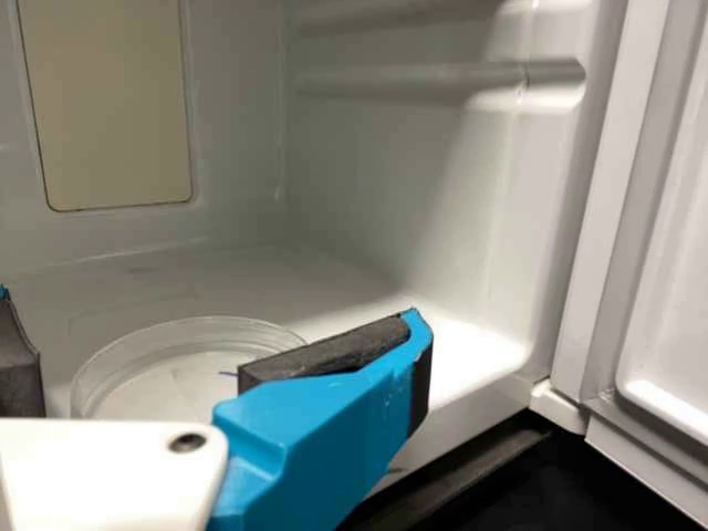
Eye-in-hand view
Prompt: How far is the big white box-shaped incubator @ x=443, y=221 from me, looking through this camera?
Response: 29.5 cm

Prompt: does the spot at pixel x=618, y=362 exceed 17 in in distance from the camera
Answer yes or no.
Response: no

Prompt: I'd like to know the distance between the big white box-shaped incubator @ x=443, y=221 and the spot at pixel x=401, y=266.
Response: 5.2 cm

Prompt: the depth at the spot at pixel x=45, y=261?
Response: 35.7 cm

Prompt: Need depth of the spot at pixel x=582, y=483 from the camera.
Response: 27.3 cm

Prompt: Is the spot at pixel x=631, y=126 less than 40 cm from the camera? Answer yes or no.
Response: yes

